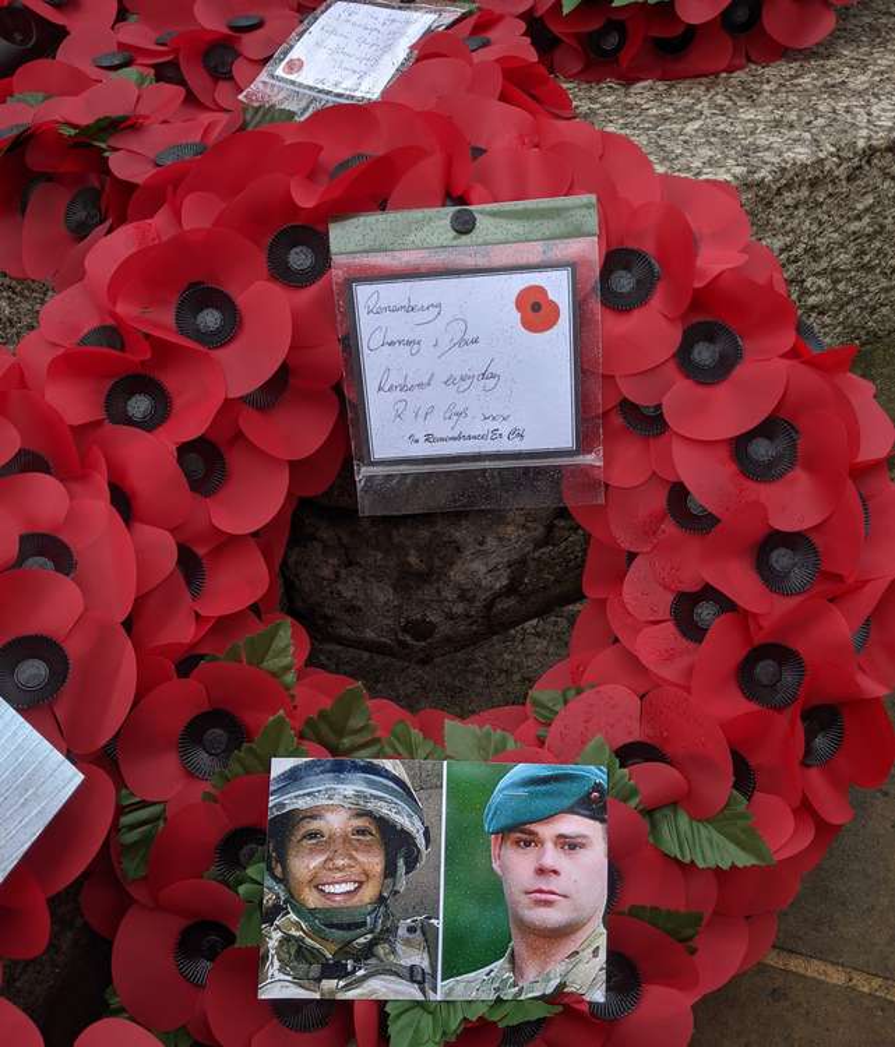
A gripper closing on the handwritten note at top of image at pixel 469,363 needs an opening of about 4.1 in.
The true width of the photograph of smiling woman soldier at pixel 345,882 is 2.9 in.
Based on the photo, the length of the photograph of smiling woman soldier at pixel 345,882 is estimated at 4.1 in.
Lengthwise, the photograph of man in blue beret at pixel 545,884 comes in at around 4.0 in.
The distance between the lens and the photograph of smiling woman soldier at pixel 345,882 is 35.0 in.
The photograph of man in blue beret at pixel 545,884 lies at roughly 34.9 in from the camera.
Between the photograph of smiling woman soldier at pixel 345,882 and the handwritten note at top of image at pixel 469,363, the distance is 10.2 in.
